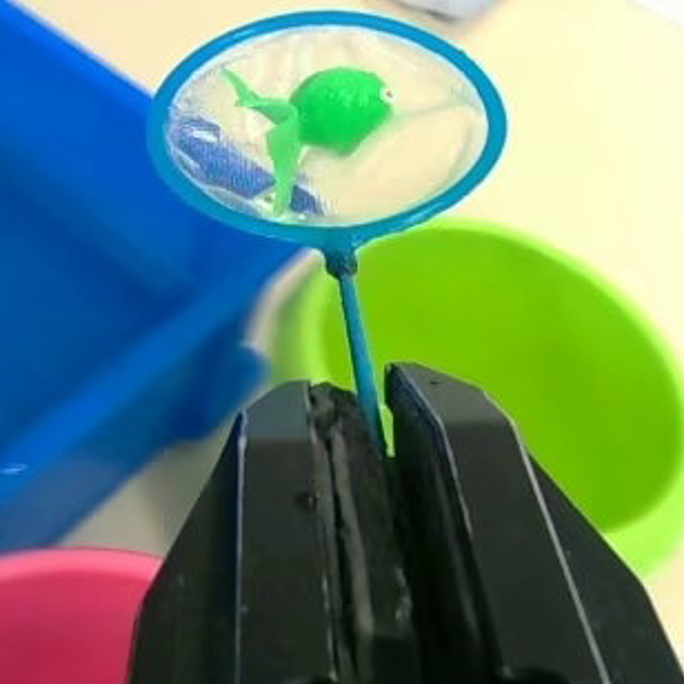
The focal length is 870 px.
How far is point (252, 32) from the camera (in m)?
0.192
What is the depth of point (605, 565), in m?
0.063
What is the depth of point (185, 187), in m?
0.172
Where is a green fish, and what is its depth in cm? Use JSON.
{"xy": [338, 105], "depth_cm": 18.1}
